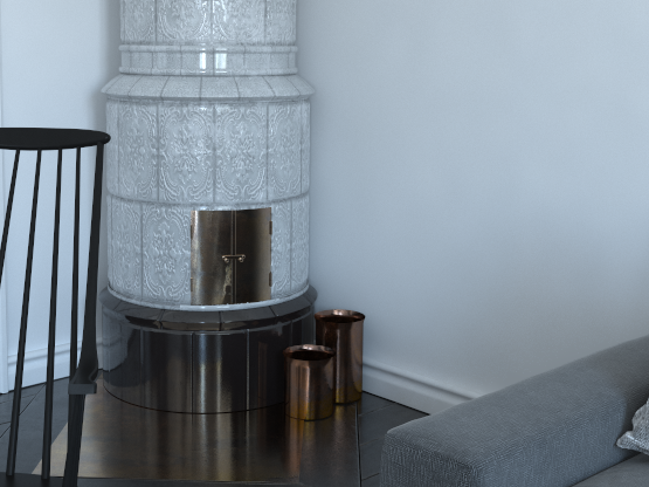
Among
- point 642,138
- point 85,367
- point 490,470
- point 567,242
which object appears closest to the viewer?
point 490,470

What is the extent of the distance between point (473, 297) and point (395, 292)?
1.06 ft

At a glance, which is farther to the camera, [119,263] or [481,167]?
[119,263]

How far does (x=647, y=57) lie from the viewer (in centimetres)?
273

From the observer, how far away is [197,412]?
3.38 meters

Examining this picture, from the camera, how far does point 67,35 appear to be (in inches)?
138

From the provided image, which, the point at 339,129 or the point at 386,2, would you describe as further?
the point at 339,129

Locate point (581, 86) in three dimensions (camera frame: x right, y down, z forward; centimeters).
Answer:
(72, -44, 288)

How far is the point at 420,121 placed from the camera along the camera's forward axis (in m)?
3.31

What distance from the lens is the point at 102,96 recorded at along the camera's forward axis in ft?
12.0

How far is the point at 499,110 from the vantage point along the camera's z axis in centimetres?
309

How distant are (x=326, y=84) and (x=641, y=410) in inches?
71.6

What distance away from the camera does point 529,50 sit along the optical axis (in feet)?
9.79

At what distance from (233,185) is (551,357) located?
1.10m

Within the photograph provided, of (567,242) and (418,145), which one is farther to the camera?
(418,145)

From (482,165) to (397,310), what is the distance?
619 mm

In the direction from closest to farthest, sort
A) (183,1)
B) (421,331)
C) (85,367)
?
1. (85,367)
2. (183,1)
3. (421,331)

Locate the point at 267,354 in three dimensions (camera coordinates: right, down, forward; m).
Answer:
(-0.19, 0.36, 3.42)

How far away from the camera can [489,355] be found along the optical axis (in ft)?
10.6

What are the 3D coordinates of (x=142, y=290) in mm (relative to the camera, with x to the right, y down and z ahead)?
(-599, 154, 3383)

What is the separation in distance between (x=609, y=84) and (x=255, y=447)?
4.79 feet

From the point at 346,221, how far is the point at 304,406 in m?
0.67

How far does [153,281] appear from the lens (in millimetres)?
3352
